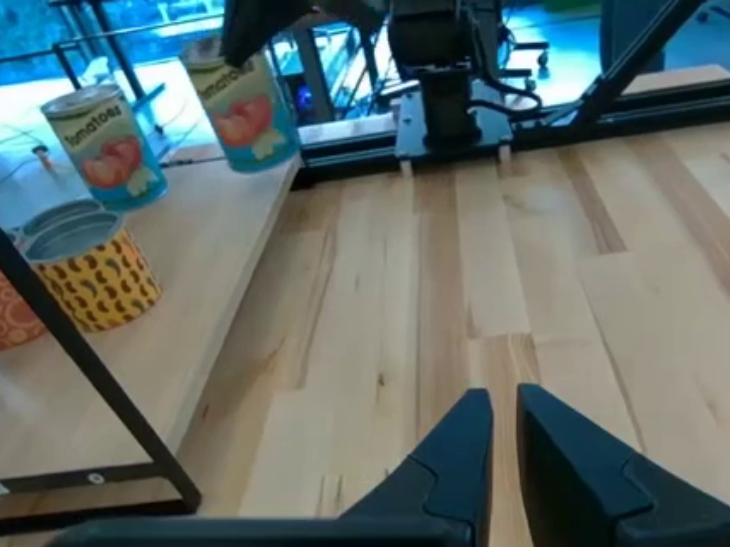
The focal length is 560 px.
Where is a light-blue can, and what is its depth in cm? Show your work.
Pixel: (240, 93)
Edge pixels: (207, 116), (277, 84)
Size in pixels = sqrt((277 - 207)^2 + (116 - 84)^2) = 77 px
Actual size ≈ 7.0 cm
Depth = focal length * actual size / size in pixels = 560 * 7.0 / 77 = 50.9 cm
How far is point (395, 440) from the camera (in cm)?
32.7
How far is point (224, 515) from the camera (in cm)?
31.1
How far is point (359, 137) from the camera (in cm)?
66.0
